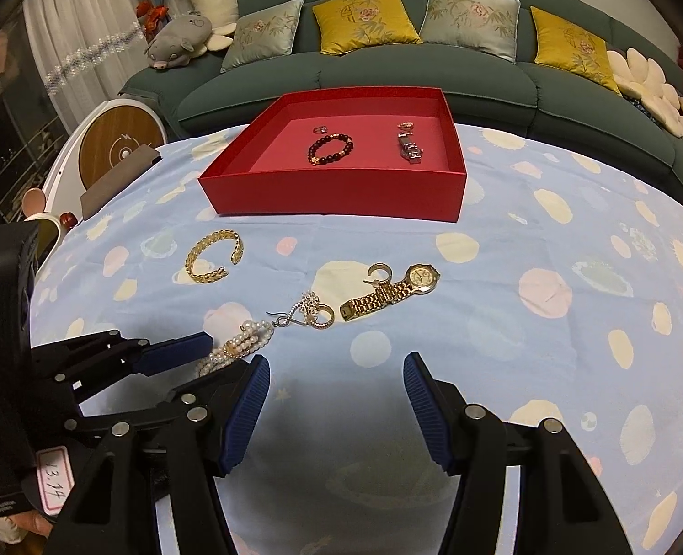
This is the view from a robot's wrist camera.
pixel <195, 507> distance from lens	4 centimeters
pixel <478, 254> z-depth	20 centimeters
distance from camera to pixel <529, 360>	14 centimeters
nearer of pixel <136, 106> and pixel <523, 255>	pixel <523, 255>
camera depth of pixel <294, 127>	38 centimeters
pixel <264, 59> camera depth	97 centimeters
